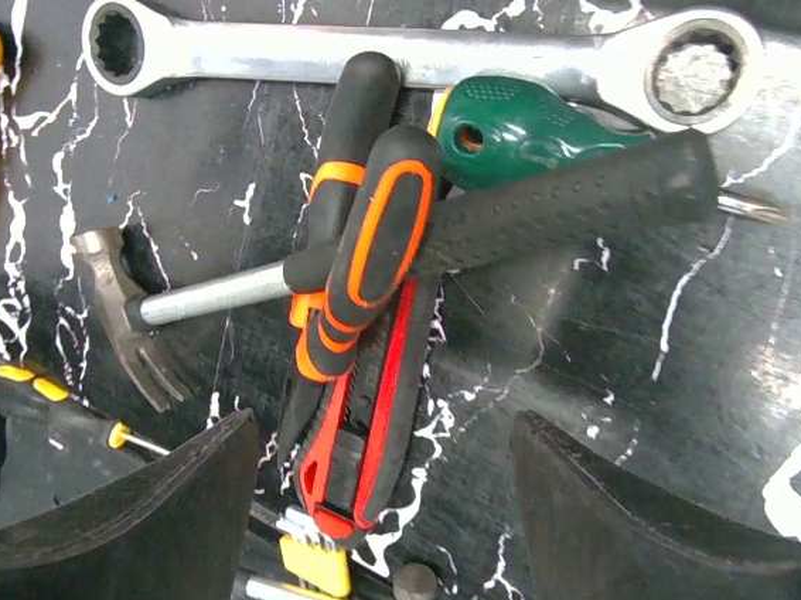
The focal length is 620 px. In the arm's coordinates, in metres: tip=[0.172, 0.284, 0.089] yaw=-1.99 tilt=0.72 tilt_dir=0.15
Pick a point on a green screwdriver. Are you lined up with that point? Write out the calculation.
Green screwdriver: at (511, 133)
Going straight down, the gripper lands at: (475, 342)
Gap right in the image ≈ 0.018 m
Gap up in the image ≈ 0.068 m
Image right, in the arm's axes = (cos(yaw), sin(yaw)) = (cos(-1.99), sin(-1.99)) = (-0.407, -0.913)
Image up, in the arm's axes = (-sin(yaw), cos(yaw)) = (0.913, -0.407)
Move = gap right * image right + gap up * image up = 0.018 * (-0.407, -0.913) + 0.068 * (0.913, -0.407) = (0.055, -0.044) m
Target = tip + move = (0.172, 0.284) + (0.055, -0.044) = (0.227, 0.240) m
Distance to move = sqrt(0.055^2 + (-0.044)^2) = 0.070 m
Lined up (within 0.02 m)? 0.070 >= 0.02, so no
